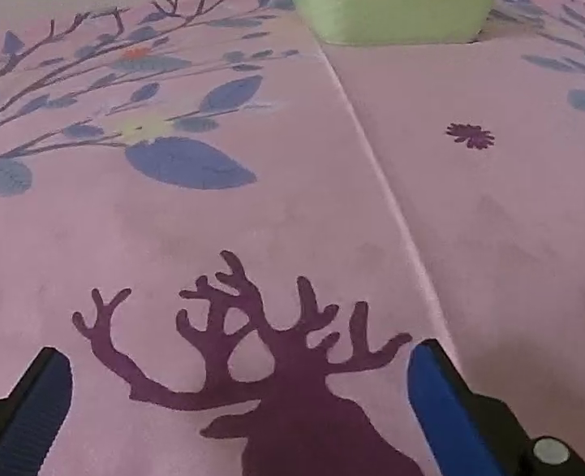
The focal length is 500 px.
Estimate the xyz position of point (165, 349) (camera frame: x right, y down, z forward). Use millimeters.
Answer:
(-40, 36, 154)

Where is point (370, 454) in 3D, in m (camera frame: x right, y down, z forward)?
(0.023, 0.060, 0.129)

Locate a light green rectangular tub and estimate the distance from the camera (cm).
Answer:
(385, 6), 33.0 cm

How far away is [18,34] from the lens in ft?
1.410

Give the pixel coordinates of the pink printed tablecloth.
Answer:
(314, 196)

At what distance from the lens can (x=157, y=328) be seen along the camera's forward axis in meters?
0.160

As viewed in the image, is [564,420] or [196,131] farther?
[196,131]

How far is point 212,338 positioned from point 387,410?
6.0 centimetres

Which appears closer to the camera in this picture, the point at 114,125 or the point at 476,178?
the point at 476,178

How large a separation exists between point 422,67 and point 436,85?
0.108 ft

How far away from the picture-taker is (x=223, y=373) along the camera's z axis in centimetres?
14.8

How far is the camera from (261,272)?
0.180m

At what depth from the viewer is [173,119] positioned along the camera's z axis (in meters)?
0.269

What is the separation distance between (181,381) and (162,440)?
0.021 meters

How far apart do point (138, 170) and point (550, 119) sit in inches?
9.34

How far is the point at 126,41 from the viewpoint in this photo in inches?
15.33

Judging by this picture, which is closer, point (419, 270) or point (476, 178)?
point (419, 270)

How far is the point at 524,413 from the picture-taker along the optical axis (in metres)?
0.135

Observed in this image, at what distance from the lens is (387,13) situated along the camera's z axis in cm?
33.5
